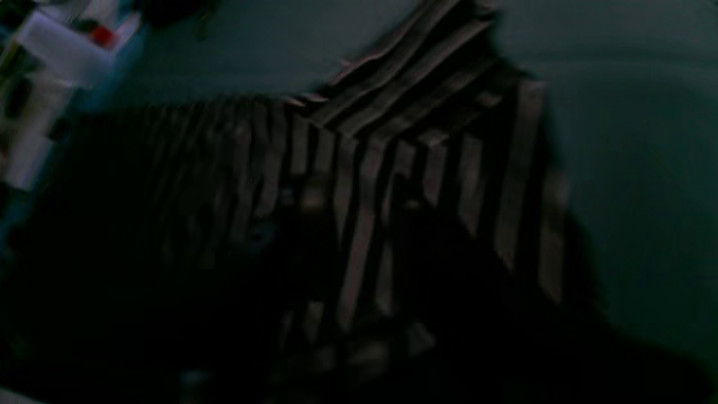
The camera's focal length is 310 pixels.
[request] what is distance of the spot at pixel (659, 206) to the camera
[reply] 18.7 cm
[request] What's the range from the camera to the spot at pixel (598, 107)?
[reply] 21.5 cm
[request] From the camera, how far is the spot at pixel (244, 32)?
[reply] 37.1 cm
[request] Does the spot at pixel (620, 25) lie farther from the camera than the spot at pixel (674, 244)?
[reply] yes
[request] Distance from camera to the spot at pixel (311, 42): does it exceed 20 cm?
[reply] yes
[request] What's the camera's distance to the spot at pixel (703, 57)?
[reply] 20.3 cm
